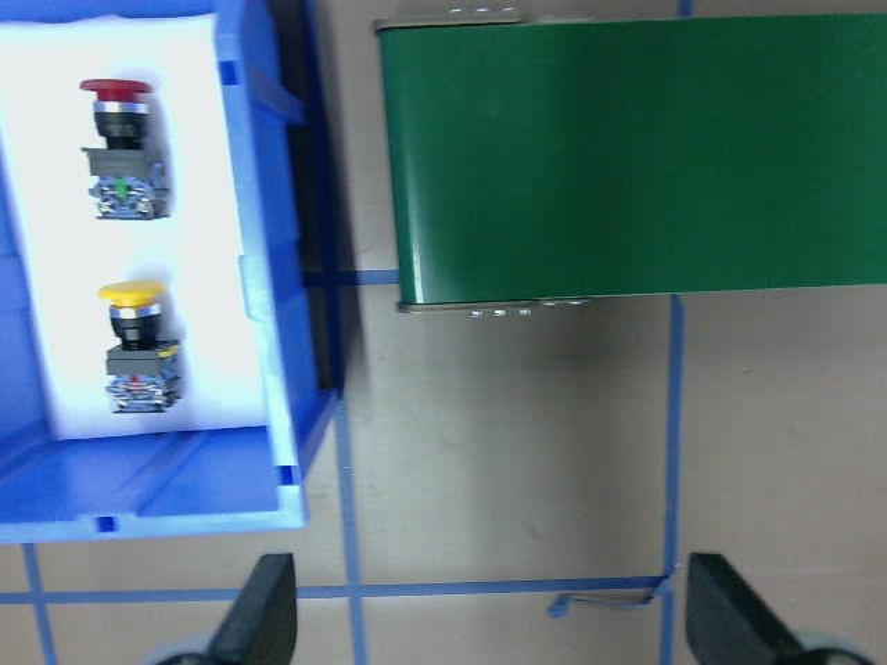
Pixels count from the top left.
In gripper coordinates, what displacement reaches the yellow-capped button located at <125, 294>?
left by 21.2 centimetres, up by 5.7 centimetres, forward by 24.5 centimetres

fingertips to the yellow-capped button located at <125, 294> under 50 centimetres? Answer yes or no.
yes

